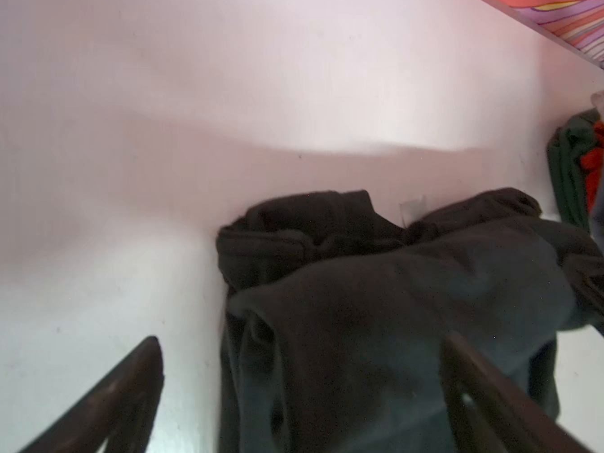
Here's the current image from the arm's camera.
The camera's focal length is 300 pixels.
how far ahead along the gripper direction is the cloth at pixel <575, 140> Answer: 252 millimetres
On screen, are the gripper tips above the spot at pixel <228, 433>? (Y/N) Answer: Y
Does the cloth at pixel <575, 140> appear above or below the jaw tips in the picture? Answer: above
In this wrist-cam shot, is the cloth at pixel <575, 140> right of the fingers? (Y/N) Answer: Y
